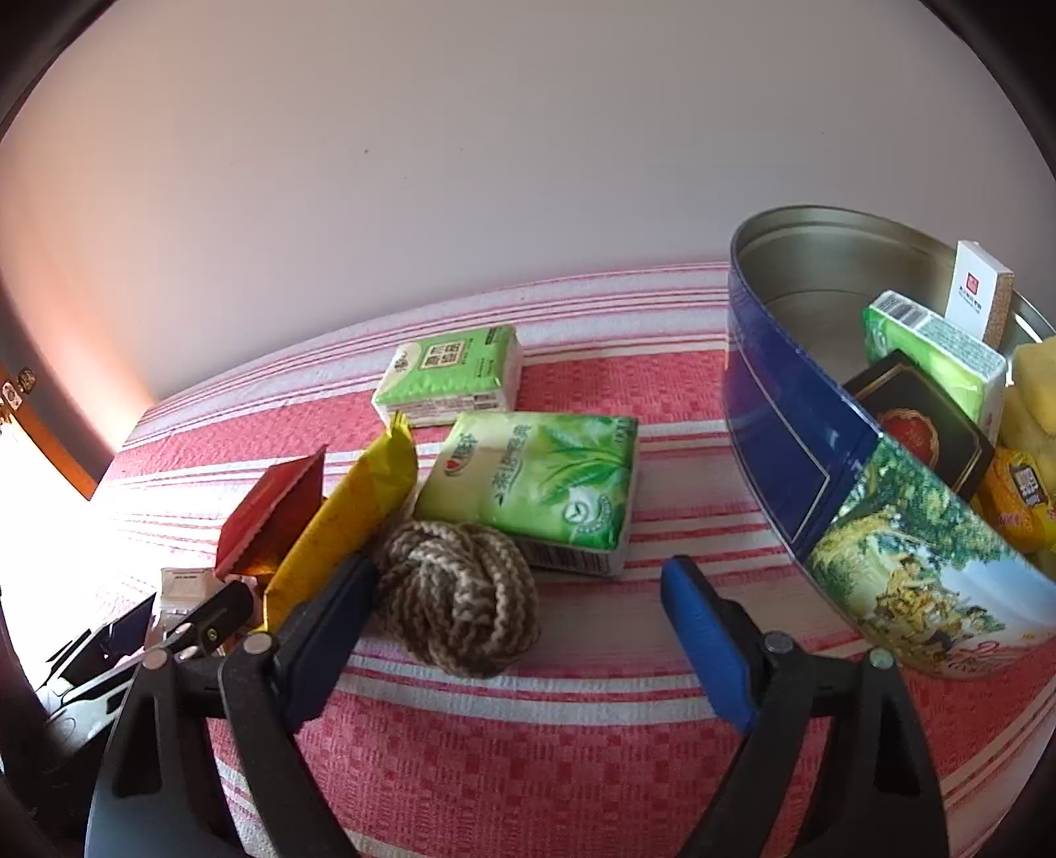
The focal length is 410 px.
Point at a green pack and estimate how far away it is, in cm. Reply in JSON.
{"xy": [552, 480], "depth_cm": 12.1}
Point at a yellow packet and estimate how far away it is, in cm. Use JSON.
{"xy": [379, 480], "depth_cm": 12.6}
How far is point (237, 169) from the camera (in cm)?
20.2
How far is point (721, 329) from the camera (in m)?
0.20
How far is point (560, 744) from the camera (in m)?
0.09
